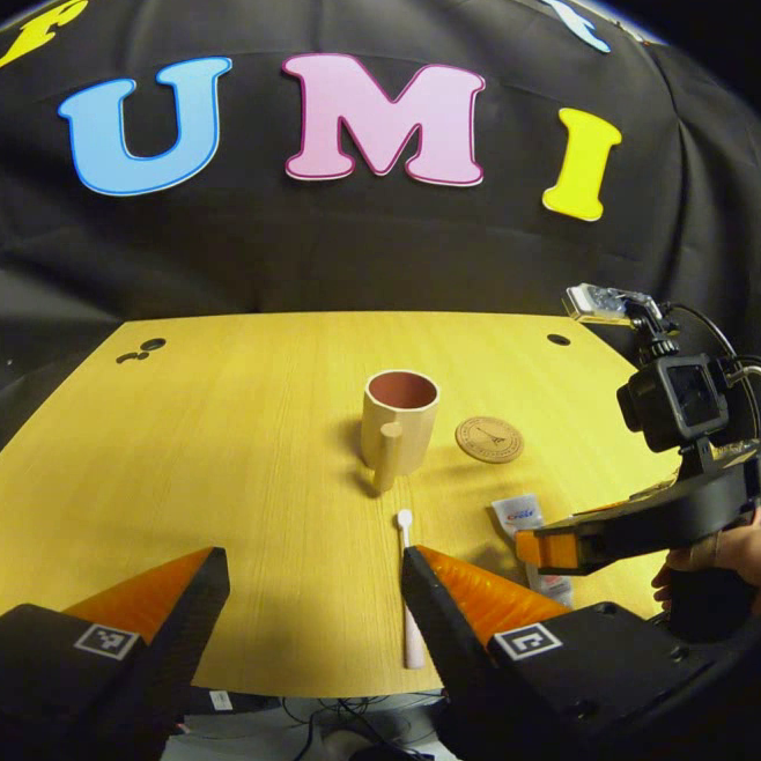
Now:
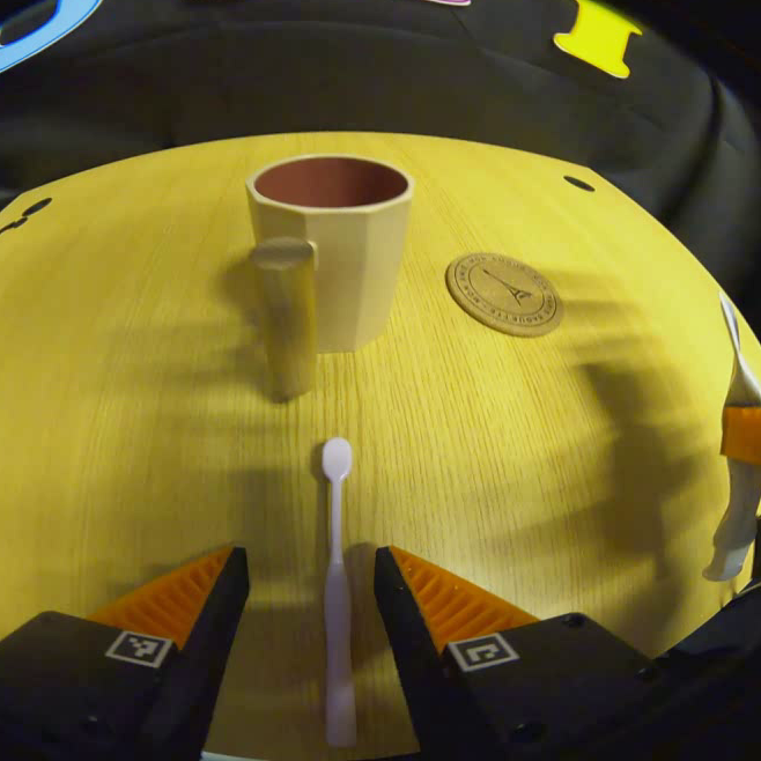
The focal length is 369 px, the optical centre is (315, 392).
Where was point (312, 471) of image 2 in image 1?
[392, 525]
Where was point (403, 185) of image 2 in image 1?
[435, 393]
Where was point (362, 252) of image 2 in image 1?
[416, 430]
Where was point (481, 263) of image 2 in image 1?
[476, 423]
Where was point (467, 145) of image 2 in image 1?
[474, 321]
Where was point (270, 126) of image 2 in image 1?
[335, 307]
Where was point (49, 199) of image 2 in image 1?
[162, 340]
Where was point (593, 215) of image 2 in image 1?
[561, 370]
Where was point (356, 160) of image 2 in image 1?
[413, 374]
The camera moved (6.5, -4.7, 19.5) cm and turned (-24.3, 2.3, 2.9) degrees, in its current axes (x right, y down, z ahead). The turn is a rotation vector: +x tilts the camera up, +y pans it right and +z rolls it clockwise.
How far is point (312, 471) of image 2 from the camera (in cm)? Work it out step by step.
Match in image 1: (392, 525)
Lens distortion: too large to triangulate
Depth ≈ 17.6 cm
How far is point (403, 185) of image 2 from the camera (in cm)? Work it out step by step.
Match in image 1: (435, 393)
Lens distortion: too large to triangulate
Depth ≈ 14.1 cm
